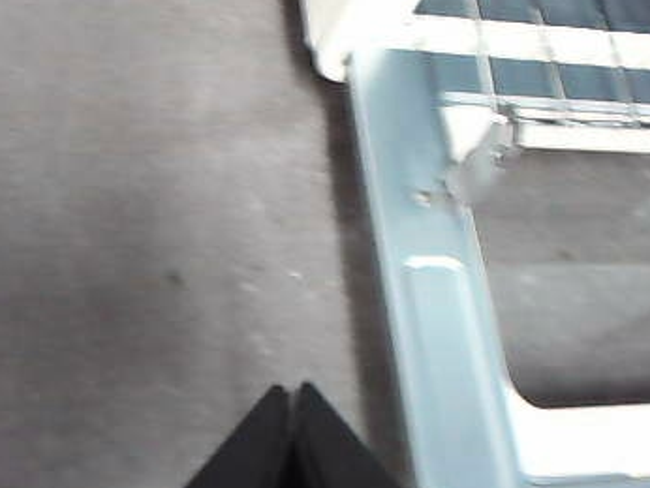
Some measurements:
> What's the range from the camera to the spot at x=250, y=269?
[a] 0.476 m
[b] 0.804 m
[c] 0.282 m
[d] 1.359 m
[c] 0.282 m
> In three-dimensional space, how far apart are the spot at x=310, y=263 and the spot at x=85, y=124?
[a] 0.194 m
[b] 0.090 m
[c] 0.019 m
[d] 0.042 m
[b] 0.090 m
> Which is the more distant of the spot at x=85, y=124 and the spot at x=583, y=162?
[a] the spot at x=583, y=162
[b] the spot at x=85, y=124
[a] the spot at x=583, y=162
> Is the gap between the camera and the spot at x=310, y=263 smaller than 0.18 m?
[a] No
[b] Yes
[a] No
> Range to the spot at x=483, y=121?
[a] 0.290 m
[b] 0.149 m
[a] 0.290 m
> How far into the scene is the spot at x=463, y=229, counting from the camera?
[a] 0.079 m
[b] 0.263 m
[c] 0.144 m
[b] 0.263 m
